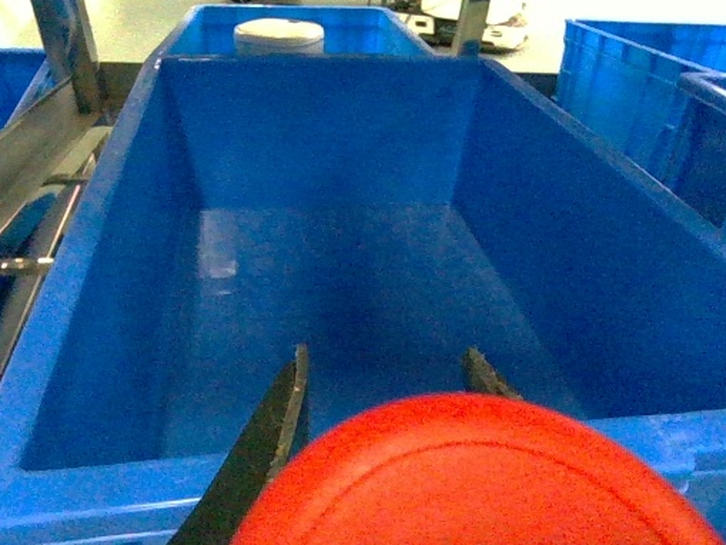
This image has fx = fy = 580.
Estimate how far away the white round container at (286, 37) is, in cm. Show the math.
Real size ≈ 14.2 cm
Edges: (233, 37), (324, 37)
Size in the image = 324 − 233 = 91 px
Depth = focal length × real size / size in the image = 580 × 14.2 / 91 = 90.5 cm
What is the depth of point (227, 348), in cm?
48.1
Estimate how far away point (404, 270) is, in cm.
58.0
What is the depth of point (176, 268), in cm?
52.4
